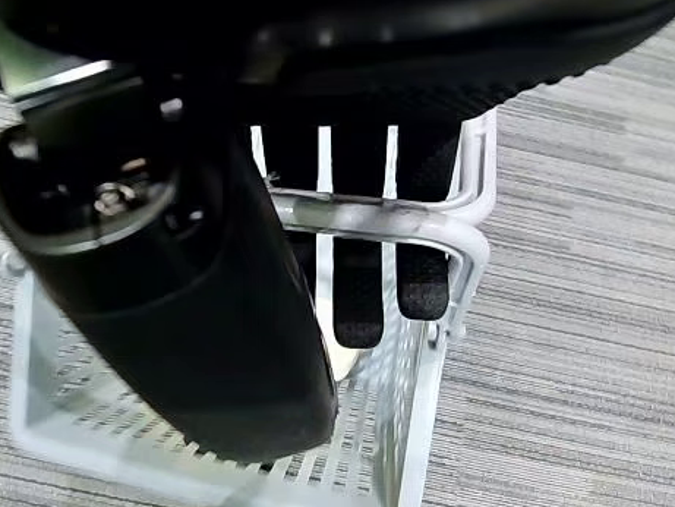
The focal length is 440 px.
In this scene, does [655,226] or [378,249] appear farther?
[655,226]

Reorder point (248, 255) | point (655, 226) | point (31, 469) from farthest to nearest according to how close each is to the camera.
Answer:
point (655, 226) → point (31, 469) → point (248, 255)

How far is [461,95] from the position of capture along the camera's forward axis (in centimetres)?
6.4

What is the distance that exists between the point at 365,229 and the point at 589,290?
26.80 inches

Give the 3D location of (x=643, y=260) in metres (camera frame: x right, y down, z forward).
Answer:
(0.471, 0.011, 0.698)

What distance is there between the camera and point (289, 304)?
7.4cm

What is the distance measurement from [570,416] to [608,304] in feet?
0.589

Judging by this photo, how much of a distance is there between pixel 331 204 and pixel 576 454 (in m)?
0.661

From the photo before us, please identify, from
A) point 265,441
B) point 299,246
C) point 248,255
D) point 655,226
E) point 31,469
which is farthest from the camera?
point 655,226

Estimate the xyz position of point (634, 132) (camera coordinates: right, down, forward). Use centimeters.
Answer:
(49.7, -20.2, 76.3)

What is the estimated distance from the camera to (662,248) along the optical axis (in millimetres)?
706

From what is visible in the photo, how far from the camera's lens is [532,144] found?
0.741 metres

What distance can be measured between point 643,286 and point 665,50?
45.1 centimetres

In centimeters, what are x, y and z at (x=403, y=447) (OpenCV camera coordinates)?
(4.5, 13.4, 30.4)

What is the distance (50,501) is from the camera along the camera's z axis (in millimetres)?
538

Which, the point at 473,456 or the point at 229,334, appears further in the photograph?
the point at 473,456

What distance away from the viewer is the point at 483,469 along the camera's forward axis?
1.944ft

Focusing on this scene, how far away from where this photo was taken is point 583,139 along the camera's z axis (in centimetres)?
75.1

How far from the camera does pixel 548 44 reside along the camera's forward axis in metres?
0.054

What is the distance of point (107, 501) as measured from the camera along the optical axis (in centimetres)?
54.3

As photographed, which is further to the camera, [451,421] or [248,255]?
[451,421]

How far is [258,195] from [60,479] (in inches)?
25.93
